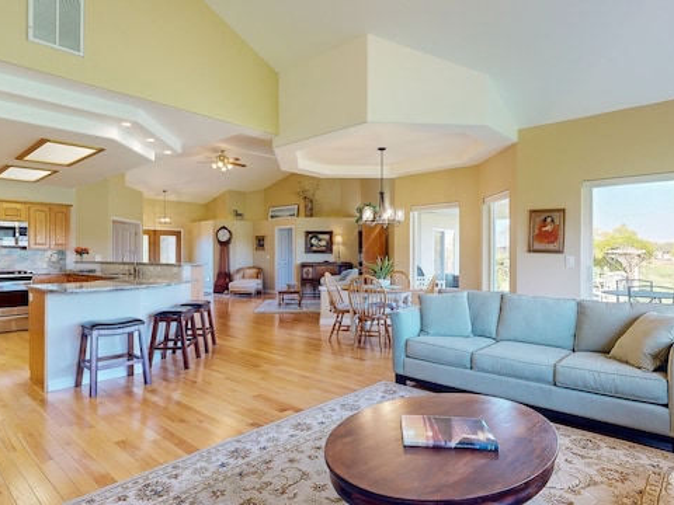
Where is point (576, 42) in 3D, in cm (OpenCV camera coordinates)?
(228, -200, 400)

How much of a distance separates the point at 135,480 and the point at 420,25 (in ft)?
14.5

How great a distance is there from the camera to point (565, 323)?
3580 mm

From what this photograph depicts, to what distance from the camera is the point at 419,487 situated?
1521mm

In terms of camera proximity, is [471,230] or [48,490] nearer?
[48,490]

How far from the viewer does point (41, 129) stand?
4100 millimetres

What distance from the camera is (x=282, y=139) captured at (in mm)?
5553

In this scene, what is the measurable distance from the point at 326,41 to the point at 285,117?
1.14 metres

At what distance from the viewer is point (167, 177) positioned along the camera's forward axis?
35.5 ft

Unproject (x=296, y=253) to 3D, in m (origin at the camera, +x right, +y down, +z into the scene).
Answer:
(-1.11, 0.02, 11.48)

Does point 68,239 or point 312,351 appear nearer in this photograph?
point 312,351

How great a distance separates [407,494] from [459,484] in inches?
8.2

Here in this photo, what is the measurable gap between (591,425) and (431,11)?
3.77 meters

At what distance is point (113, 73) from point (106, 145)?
1.08m

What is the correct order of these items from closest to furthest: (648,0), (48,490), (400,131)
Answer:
(48,490), (648,0), (400,131)

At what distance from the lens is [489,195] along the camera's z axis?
257 inches

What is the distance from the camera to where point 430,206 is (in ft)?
25.3

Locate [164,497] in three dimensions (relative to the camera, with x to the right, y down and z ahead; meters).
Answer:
(-0.89, 1.27, 2.15)

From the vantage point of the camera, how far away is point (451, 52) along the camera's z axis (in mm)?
4463

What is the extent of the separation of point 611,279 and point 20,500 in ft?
18.3

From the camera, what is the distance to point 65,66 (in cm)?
364

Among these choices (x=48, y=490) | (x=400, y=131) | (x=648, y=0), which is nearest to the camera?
(x=48, y=490)

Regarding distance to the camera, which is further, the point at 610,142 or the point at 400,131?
the point at 400,131
